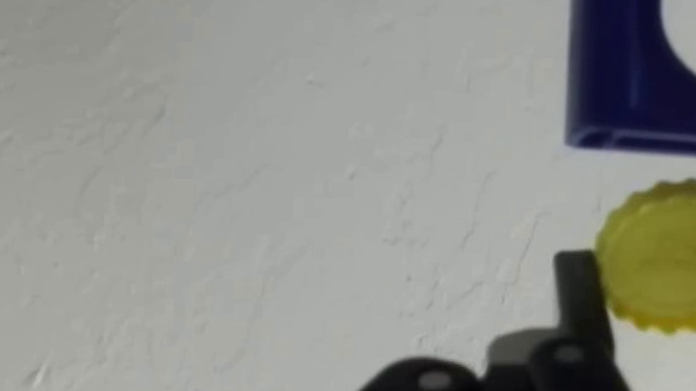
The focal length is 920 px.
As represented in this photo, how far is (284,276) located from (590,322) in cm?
15.7

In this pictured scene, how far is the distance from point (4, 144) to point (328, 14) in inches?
4.04

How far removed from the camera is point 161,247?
0.851 feet

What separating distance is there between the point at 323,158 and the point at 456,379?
0.177 metres

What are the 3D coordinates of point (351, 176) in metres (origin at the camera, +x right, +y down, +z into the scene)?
(0.002, -0.006, 0.294)

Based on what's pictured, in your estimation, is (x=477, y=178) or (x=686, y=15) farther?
(x=686, y=15)

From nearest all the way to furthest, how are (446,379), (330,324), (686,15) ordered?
(446,379), (330,324), (686,15)

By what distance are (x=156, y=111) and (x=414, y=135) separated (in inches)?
3.42

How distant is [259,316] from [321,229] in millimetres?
33

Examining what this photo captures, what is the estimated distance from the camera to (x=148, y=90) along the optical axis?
261 mm

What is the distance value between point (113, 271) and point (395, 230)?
0.090m

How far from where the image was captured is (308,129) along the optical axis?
0.942 ft

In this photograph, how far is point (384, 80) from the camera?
11.99 inches

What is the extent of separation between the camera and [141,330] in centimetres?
25.5

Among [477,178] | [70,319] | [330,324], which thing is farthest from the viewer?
[477,178]

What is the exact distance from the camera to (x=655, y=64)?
14.2 centimetres

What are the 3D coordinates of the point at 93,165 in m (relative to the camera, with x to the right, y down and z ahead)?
(-0.064, -0.008, 0.251)

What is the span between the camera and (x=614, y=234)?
15.6cm

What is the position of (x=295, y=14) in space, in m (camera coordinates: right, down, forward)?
(-0.015, -0.055, 0.288)

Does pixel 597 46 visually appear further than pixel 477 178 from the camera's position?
No

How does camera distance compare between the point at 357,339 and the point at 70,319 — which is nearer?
the point at 70,319

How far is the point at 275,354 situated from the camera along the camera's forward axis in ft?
0.904

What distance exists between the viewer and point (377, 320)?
0.295 meters
